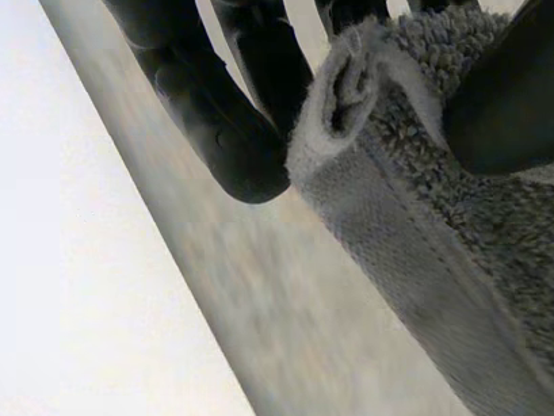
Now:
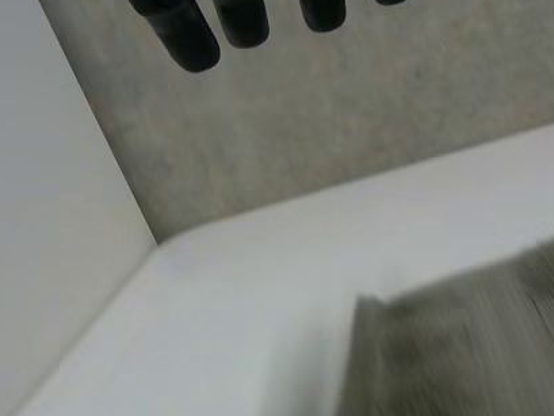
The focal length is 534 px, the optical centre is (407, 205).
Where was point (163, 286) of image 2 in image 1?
out of view
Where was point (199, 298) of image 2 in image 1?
out of view
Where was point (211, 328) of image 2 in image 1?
out of view
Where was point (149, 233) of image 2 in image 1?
out of view
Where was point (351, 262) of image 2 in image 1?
out of view
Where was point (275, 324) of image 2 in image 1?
out of view
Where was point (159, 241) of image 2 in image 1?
out of view
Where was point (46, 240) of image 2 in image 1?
out of view
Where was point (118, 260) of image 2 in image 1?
out of view
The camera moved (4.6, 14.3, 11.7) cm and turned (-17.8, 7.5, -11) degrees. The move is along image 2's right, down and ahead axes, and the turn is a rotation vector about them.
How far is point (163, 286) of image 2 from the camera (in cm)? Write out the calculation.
Match in image 1: out of view, so can't triangulate
Depth ≈ 49.9 cm
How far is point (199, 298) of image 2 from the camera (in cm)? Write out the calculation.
Match in image 1: out of view, so can't triangulate
Depth ≈ 45.1 cm
